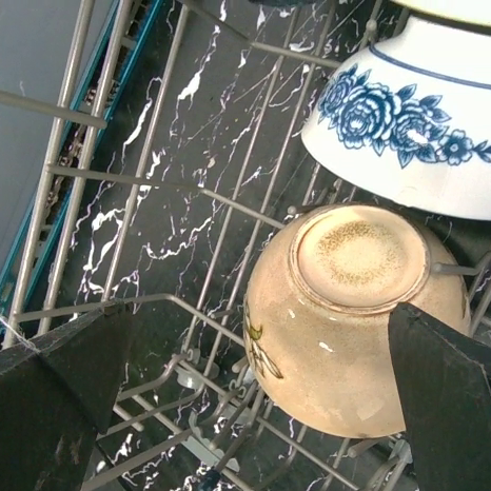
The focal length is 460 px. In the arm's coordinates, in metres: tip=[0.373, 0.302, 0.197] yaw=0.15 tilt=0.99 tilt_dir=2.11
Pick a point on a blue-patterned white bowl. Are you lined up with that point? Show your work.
Blue-patterned white bowl: pixel (433, 126)
Where the gripper would land, going straight down: (312, 301)
Error right in the picture ~ 0.048 m
Error up in the picture ~ 0.064 m
Picture right, in the arm's axes = (cos(yaw), sin(yaw)) = (cos(0.15), sin(0.15)) = (0.989, 0.149)
Picture up, in the arm's axes = (-sin(yaw), cos(yaw)) = (-0.149, 0.989)
Move = error right * picture right + error up * picture up = 0.048 * (0.989, 0.149) + 0.064 * (-0.149, 0.989) = (0.038, 0.070) m
Target = tip + move = (0.373, 0.302) + (0.038, 0.070) = (0.411, 0.372) m
Distance to move = sqrt(0.038**2 + 0.070**2) = 0.080 m
Lined up (within 0.02 m)? 0.080 >= 0.02, so no
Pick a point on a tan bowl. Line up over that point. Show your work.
Tan bowl: pixel (344, 263)
Where the gripper would land, going straight down: (312, 301)
Error right in the picture ~ 0.007 m
Error up in the picture ~ 0.015 m
Picture right, in the arm's axes = (cos(yaw), sin(yaw)) = (cos(0.15), sin(0.15)) = (0.989, 0.149)
Picture up, in the arm's axes = (-sin(yaw), cos(yaw)) = (-0.149, 0.989)
Move = error right * picture right + error up * picture up = 0.007 * (0.989, 0.149) + 0.015 * (-0.149, 0.989) = (0.005, 0.016) m
Target = tip + move = (0.373, 0.302) + (0.005, 0.016) = (0.378, 0.318) m
Distance to move = sqrt(0.005**2 + 0.016**2) = 0.017 m
Already lined up (within 0.02 m)? 0.017 < 0.02, so yes
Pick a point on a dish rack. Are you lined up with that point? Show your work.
Dish rack: pixel (244, 415)
Where the gripper would land, going straight down: (312, 301)
Error right in the picture ~ -0.131 m
Error up in the picture ~ -0.108 m
Picture right, in the arm's axes = (cos(yaw), sin(yaw)) = (cos(0.15), sin(0.15)) = (0.989, 0.149)
Picture up, in the arm's axes = (-sin(yaw), cos(yaw)) = (-0.149, 0.989)
Move = error right * picture right + error up * picture up = -0.131 * (0.989, 0.149) + (-0.108) * (-0.149, 0.989) = (-0.113, -0.126) m
Target = tip + move = (0.373, 0.302) + (-0.113, -0.126) = (0.260, 0.176) m
Distance to move = sqrt((-0.113)**2 + (-0.126)**2) = 0.169 m
Lined up (within 0.02 m)? 0.169 >= 0.02, so no
